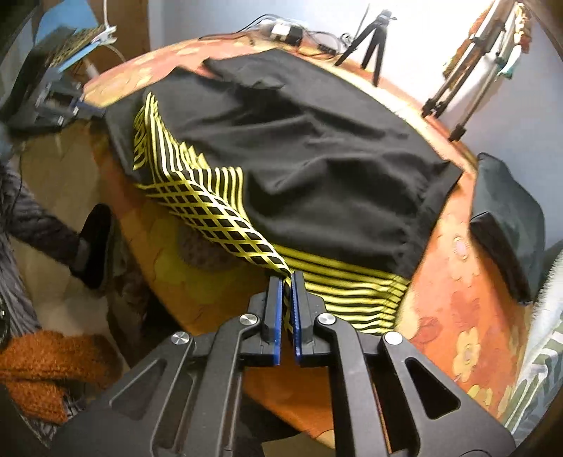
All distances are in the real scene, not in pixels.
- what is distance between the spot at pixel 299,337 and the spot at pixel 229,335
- around 2.5 centimetres
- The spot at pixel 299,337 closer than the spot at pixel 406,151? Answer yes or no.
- yes
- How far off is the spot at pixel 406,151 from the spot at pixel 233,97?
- around 23.4 centimetres
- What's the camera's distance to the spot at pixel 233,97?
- around 25.0 centimetres
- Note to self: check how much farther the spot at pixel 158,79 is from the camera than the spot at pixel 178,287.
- around 14.1 centimetres
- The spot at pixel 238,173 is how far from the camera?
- around 17.5 centimetres
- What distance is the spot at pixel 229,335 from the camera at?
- around 6.7 centimetres
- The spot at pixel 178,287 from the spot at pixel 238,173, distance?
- around 10.2 centimetres
